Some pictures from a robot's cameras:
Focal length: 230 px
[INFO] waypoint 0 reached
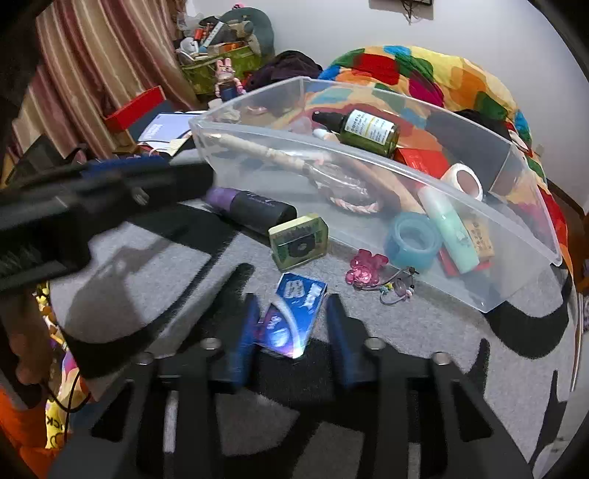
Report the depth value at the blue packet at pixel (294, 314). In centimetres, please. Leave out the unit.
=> 11.9
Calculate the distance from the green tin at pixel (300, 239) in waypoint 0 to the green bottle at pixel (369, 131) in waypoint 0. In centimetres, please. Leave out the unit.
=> 12.9
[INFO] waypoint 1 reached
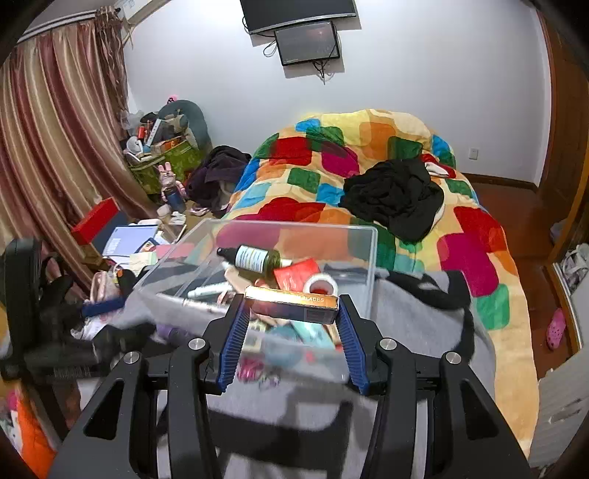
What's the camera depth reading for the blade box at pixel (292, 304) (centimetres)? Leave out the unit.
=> 11.0
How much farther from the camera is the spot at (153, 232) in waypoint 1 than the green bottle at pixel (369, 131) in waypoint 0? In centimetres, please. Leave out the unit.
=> 63.0
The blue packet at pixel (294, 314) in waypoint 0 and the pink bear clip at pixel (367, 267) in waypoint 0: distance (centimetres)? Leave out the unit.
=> 5.4
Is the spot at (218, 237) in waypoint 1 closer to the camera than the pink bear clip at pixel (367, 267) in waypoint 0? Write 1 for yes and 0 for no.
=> 0
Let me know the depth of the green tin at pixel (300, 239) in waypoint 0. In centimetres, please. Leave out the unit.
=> 13.8
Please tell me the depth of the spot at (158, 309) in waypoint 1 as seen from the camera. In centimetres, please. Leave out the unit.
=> 22.1
